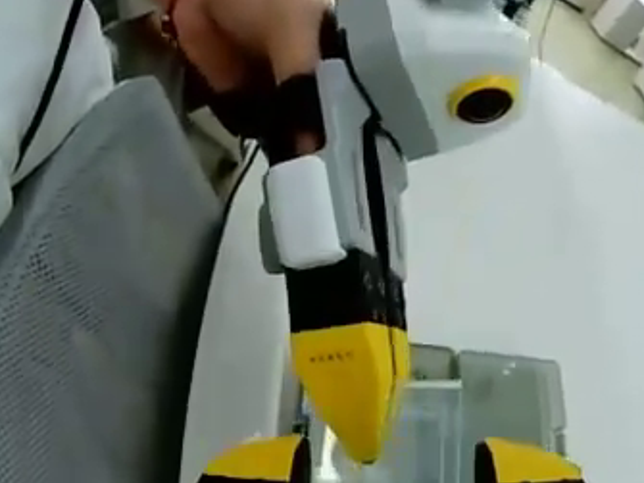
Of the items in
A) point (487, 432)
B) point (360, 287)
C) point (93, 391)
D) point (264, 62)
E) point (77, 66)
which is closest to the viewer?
point (360, 287)

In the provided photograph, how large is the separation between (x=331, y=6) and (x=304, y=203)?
8.4 cm

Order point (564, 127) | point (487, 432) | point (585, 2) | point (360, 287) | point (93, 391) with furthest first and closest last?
point (585, 2) > point (564, 127) > point (487, 432) > point (93, 391) > point (360, 287)

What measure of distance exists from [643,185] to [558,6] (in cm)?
433.1

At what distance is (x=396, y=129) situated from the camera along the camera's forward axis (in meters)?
0.159

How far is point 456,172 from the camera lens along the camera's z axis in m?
0.461

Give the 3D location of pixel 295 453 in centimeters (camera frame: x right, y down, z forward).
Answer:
(-0.9, 5.4, 9.5)

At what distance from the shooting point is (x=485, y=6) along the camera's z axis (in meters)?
0.121

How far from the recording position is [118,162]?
0.799 feet

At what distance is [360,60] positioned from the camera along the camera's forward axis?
12.5 centimetres

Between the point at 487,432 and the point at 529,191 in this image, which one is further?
the point at 529,191

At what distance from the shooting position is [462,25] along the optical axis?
0.116 m

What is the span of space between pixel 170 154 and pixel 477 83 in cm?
23.3

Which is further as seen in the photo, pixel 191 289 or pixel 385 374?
pixel 191 289

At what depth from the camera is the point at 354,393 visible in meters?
0.118

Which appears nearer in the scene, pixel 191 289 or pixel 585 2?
pixel 191 289

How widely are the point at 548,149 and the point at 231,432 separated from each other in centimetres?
56.8

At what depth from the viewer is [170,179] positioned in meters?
0.296

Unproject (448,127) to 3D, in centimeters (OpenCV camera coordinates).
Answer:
(5.0, -4.6, 15.4)

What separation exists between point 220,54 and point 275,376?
231 mm

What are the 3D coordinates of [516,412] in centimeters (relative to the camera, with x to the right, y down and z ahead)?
(15.8, 14.4, 29.1)

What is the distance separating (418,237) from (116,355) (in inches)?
11.54

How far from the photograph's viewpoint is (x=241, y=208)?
14.78 inches
